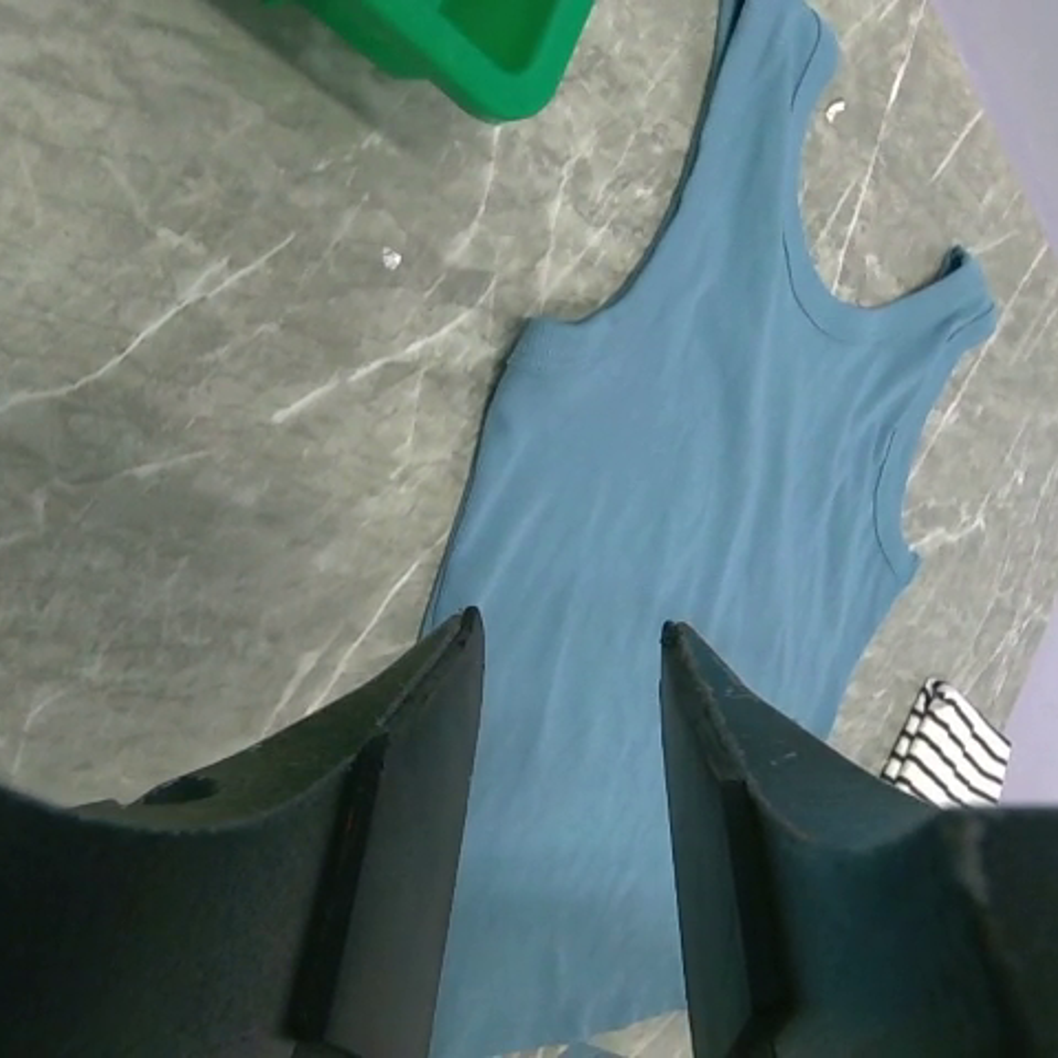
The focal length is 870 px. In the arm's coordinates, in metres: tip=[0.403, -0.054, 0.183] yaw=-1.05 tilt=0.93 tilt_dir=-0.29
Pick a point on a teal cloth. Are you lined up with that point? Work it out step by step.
Teal cloth: pixel (693, 457)
Spot straight below the gripper: (210, 473)
Error right in the image ≈ 0.222 m
Error up in the image ≈ -0.026 m
Image right, in the arm's axes = (cos(yaw), sin(yaw)) = (cos(-1.05), sin(-1.05)) = (0.498, -0.867)
Image up, in the arm's axes = (-sin(yaw), cos(yaw)) = (0.867, 0.498)
Move = error right × image right + error up × image up = 0.222 × (0.498, -0.867) + (-0.026) × (0.867, 0.498) = (0.088, -0.205) m
Target = tip + move = (0.403, -0.054) + (0.088, -0.205) = (0.491, -0.259) m
Distance to move = √(0.088² + (-0.205)²) = 0.223 m
Lined up (within 0.02 m)? 0.223 ≥ 0.02, so no
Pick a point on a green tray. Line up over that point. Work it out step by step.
Green tray: pixel (492, 54)
Spot straight below the gripper: (210, 473)
Error right in the image ≈ 0.074 m
Error up in the image ≈ 0.120 m
Image right, in the arm's axes = (cos(yaw), sin(yaw)) = (cos(-1.05), sin(-1.05)) = (0.498, -0.867)
Image up, in the arm's axes = (-sin(yaw), cos(yaw)) = (0.867, 0.498)
Move = error right × image right + error up × image up = 0.074 × (0.498, -0.867) + 0.120 × (0.867, 0.498) = (0.141, -0.004) m
Target = tip + move = (0.403, -0.054) + (0.141, -0.004) = (0.544, -0.058) m
Distance to move = √(0.141² + (-0.004)²) = 0.141 m
Already lined up (within 0.02 m)? 0.141 ≥ 0.02, so no
